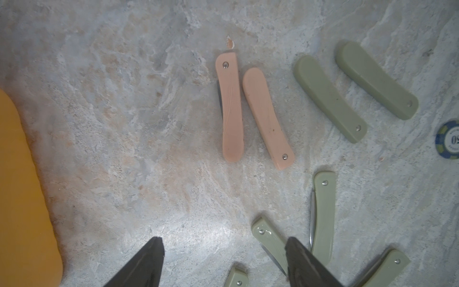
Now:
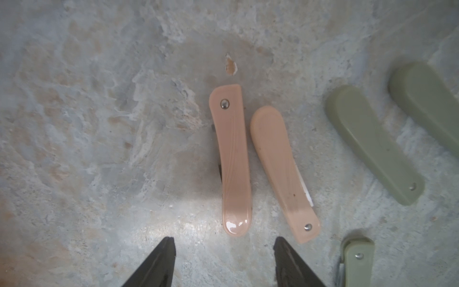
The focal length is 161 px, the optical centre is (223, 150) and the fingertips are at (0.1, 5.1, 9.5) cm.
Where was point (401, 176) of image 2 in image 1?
[349, 120]
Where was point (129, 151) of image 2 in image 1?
[159, 98]
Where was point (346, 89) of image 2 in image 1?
[305, 57]
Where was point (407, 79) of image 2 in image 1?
[344, 51]
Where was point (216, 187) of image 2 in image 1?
[218, 127]
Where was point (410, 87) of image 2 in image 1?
[346, 56]
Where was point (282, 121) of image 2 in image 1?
[265, 81]
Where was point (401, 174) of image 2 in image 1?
[349, 119]
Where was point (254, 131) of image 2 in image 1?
[245, 83]
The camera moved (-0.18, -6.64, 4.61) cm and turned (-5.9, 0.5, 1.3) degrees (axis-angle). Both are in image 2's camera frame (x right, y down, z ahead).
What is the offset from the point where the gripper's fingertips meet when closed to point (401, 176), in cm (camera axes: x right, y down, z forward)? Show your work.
Match in image 1: (349, 120)
Lens distortion: small
Without the rotation = (349, 120) rotated by (5.9, -0.5, -1.3) degrees = (349, 100)
Parallax in y = 100 - 176 = -76 px
Pixels from centre = 100 - 150 = -50 px
Depth = (focal length · move down - pixels from centre · move ahead) / parallax = (161 · (-6.64) - (-50) · 4.61) / (-76) = (-1069.04 - (-230.5)) / (-76) = -838.54 / (-76) = 11.0 cm
Right of the camera ≈ 12.2 cm
Down from the camera ≈ 1.6 cm
Offset = (right, down, depth) - fingertips = (12.2, 1.6, 11.0) - (0.1, 5.1, 9.5) = (12.1, -3.5, 1.5) cm
Between the fingers? no
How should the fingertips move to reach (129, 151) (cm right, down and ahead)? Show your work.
Match in image 1: (159, 98)
Lens distortion: small, but non-square pixels can throw off triangulation
Depth ≈ 11.7 cm
Right of the camera = (x - centre x) · depth / focal length = (129 - 223) · 11.7 / 161 = -6.8 cm
Down from the camera = (y - centre y) · depth / focal length = (151 - 150) · 11.7 / 161 = 0.1 cm
Offset = (right, down, depth) - fingertips = (-6.8, 0.1, 11.7) - (0.1, 5.1, 9.5) = (-6.9, -5.0, 2.2) cm
Between the fingers? no
